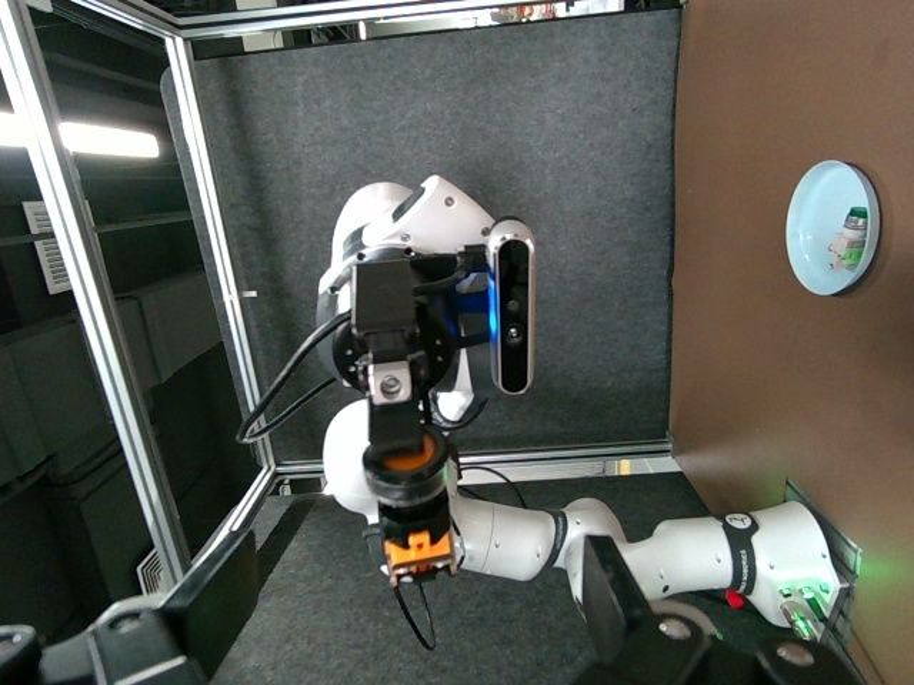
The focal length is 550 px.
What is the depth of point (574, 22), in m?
1.31
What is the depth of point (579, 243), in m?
1.48
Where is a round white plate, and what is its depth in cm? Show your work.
Location: (833, 186)
Endpoints: (832, 160), (832, 293)
Size in pixels = 293 − 160 = 133 px
True size ≈ 18.1 cm
Distance = focal length × true size / size in pixels = 550 × 18.1 / 133 = 74.8 cm
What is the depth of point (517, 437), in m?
1.67
